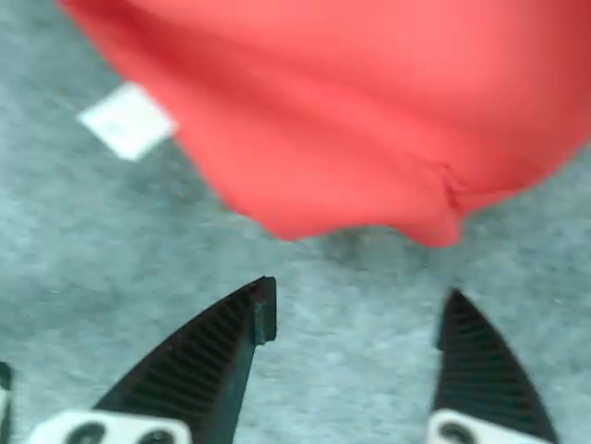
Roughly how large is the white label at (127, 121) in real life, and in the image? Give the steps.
Real size: about 2.3 cm
Endpoints: (104, 145), (151, 98)
Size in pixels = sqrt((151 - 104)^2 + (145 - 98)^2) = 66 px
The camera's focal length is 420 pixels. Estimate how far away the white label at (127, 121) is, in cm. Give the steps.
Depth = focal length * real size / size in pixels = 420 * 2.3 / 66 = 14.6 cm
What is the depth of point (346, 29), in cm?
12.3
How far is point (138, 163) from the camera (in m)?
0.14
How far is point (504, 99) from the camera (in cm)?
13.0
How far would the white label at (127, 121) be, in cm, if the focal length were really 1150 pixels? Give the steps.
Depth = focal length * real size / size in pixels = 1150 * 2.3 / 66 = 40.1 cm
